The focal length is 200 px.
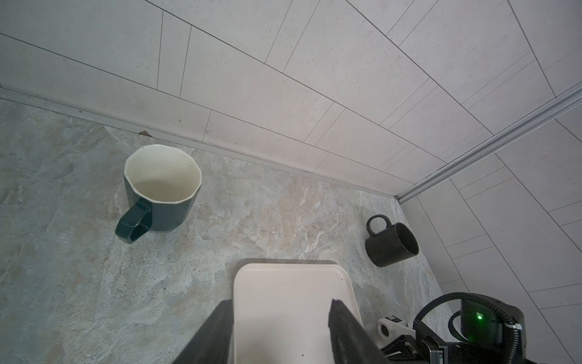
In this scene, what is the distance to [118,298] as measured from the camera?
0.258 metres

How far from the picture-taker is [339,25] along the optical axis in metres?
0.337

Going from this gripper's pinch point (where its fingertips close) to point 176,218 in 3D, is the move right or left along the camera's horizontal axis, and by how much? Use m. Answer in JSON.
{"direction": "left", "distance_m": 0.141}

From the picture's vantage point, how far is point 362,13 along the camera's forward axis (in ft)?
1.084

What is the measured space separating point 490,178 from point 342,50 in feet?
2.140

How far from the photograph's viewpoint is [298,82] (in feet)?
1.325

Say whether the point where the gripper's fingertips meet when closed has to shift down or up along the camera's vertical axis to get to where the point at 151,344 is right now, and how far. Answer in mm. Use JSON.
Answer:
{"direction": "down", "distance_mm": 124}

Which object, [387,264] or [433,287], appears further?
[433,287]

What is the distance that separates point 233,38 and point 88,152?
28.8cm

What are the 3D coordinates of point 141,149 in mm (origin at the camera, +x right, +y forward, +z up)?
(-172, 250, 51)

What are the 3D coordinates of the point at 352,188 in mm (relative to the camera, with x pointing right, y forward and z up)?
(241, 684, 16)

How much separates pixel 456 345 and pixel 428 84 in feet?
1.572

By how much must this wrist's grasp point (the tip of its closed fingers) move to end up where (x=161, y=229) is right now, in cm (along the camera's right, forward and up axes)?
(-16.9, 19.4, 0.4)

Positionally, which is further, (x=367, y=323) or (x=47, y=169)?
(x=367, y=323)

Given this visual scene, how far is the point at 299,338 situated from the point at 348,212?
0.357 meters

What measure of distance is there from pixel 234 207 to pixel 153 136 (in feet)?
0.699

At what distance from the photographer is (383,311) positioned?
0.477 m

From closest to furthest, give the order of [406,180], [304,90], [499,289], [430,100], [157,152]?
[157,152], [304,90], [430,100], [499,289], [406,180]

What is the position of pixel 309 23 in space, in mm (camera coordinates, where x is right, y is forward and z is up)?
(46, 328, 257)

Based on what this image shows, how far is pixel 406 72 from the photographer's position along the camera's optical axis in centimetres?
42.2

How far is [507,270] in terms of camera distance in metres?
0.586

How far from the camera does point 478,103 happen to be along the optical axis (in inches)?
20.41

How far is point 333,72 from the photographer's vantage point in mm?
399

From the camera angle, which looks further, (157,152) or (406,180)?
(406,180)

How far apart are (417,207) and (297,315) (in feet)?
2.290

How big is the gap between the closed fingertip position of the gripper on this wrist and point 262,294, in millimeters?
282

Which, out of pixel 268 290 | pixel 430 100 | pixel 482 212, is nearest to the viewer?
pixel 268 290
